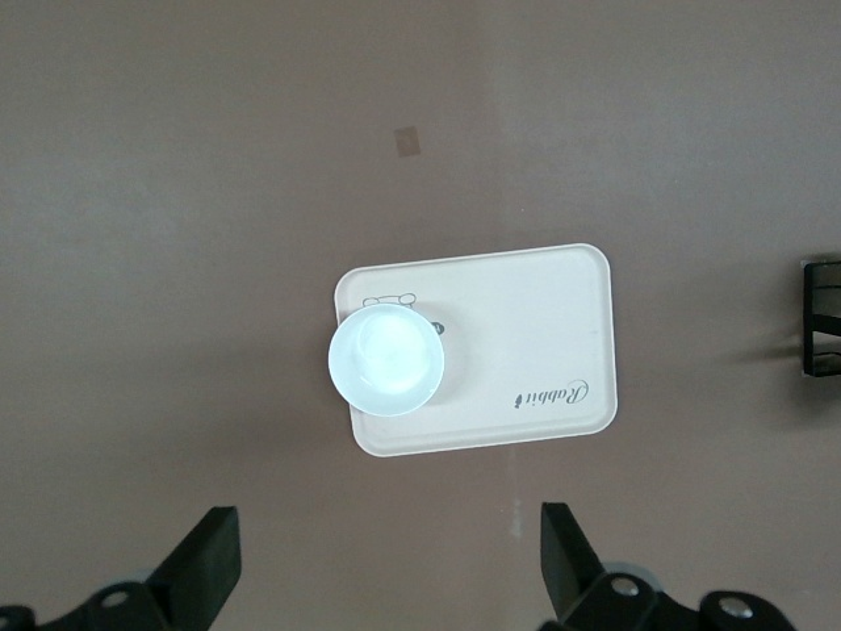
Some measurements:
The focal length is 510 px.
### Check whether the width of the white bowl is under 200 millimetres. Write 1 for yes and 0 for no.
1

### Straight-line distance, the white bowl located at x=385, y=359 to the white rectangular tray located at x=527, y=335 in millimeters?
Taking depth into account, the white bowl located at x=385, y=359 and the white rectangular tray located at x=527, y=335 are 162 millimetres apart.

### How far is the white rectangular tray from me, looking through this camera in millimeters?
The camera is separated from the white rectangular tray by 577 millimetres.

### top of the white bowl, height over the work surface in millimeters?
The top of the white bowl is 46 millimetres above the work surface.

